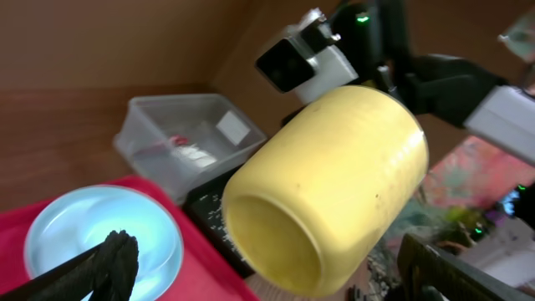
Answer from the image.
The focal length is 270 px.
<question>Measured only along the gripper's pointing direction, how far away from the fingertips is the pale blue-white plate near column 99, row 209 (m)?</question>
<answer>0.236 m forward.</answer>
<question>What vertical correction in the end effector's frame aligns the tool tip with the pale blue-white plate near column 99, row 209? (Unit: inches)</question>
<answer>It's 6.7 in down in the gripper's frame.</answer>
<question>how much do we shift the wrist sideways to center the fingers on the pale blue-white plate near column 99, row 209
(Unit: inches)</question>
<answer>My estimate is 9.5 in to the left.</answer>
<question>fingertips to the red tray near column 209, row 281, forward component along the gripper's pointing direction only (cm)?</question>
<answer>I'd say 21.6 cm.</answer>
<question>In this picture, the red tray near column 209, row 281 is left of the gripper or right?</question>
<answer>Should be left.</answer>
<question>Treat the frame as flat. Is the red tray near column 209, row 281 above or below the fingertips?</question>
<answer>The red tray near column 209, row 281 appears below the fingertips in the frame.</answer>
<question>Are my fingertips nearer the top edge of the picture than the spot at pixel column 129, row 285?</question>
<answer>Yes.</answer>
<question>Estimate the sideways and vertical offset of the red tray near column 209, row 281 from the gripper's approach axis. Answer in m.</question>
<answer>The gripper should go 0.091 m to the left and 0.293 m down.</answer>
